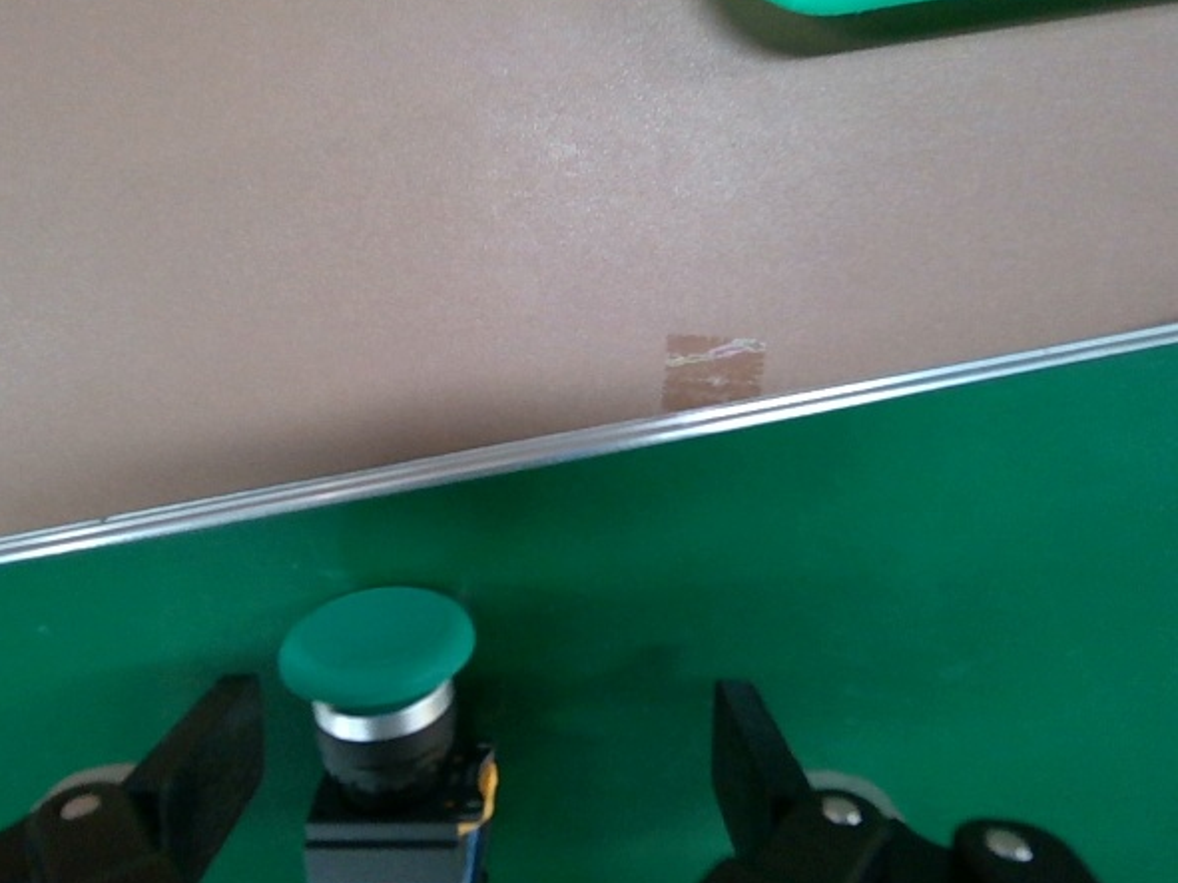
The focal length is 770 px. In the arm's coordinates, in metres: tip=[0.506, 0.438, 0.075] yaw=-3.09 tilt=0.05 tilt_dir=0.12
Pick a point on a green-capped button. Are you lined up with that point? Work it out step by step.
Green-capped button: pixel (377, 682)
Going straight down, the gripper lands at: (499, 678)
Error right in the image: about -0.021 m
Error up in the image: about 0.010 m
Image right, in the arm's axes = (cos(yaw), sin(yaw)) = (cos(-3.09), sin(-3.09)) = (-0.999, -0.052)
Image up, in the arm's axes = (-sin(yaw), cos(yaw)) = (0.052, -0.999)
Move = error right * image right + error up * image up = -0.021 * (-0.999, -0.052) + 0.010 * (0.052, -0.999) = (0.021, -0.009) m
Goal = tip + move = (0.506, 0.438) + (0.021, -0.009) = (0.527, 0.429) m
Distance to move = sqrt(0.021^2 + (-0.009)^2) = 0.023 m
Lined up (within 0.02 m)? 0.023 >= 0.02, so no
